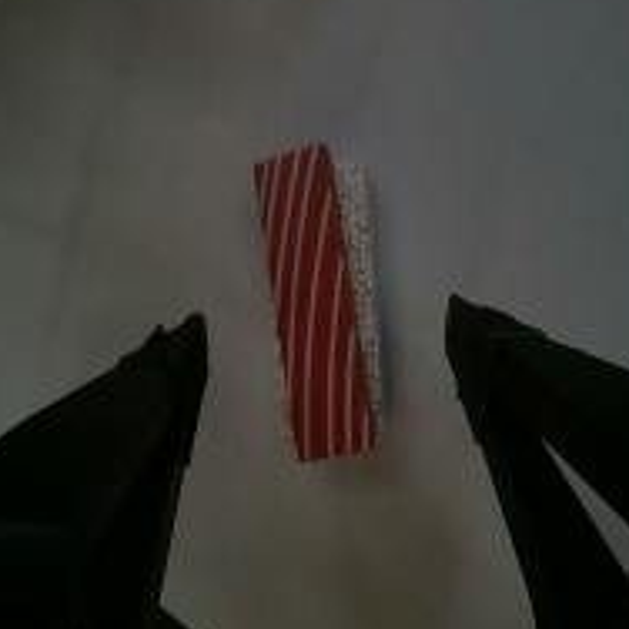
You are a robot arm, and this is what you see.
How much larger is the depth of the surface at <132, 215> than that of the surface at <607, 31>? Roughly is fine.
2 inches

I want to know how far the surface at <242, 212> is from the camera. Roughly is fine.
9 inches

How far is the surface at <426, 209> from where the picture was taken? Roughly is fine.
8 inches

